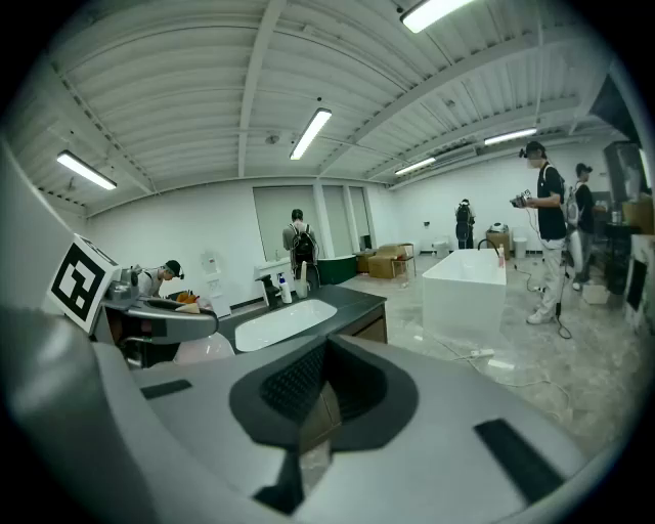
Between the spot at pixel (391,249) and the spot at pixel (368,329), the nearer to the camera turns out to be the spot at pixel (368,329).
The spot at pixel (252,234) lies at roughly 3.01 m from the camera.
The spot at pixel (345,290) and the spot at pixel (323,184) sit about 3.67 m from each other.
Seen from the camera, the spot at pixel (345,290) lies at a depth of 0.86 m.
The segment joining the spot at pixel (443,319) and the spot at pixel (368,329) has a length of 1.09 m.
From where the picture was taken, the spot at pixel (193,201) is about 2.34 m away.
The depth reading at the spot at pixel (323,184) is 3.83 m.
